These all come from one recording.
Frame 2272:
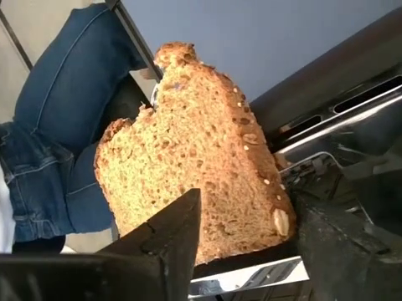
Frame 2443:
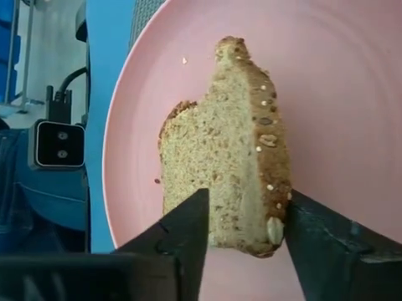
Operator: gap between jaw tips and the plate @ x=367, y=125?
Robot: Approximately 2.3 inches
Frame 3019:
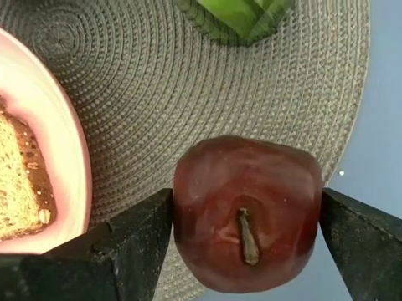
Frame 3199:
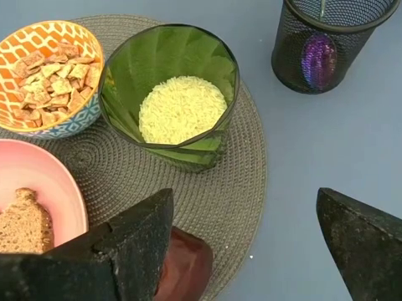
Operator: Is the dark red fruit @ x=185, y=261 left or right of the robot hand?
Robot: Left
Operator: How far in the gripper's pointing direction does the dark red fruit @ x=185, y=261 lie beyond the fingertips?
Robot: Approximately 1.5 inches
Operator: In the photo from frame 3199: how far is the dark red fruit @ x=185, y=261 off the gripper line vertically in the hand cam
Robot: Down 2.7 inches
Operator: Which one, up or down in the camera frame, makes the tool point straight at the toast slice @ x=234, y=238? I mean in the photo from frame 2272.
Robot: Down
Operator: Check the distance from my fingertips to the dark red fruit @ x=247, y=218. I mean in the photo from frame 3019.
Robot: Approximately 0.8 inches
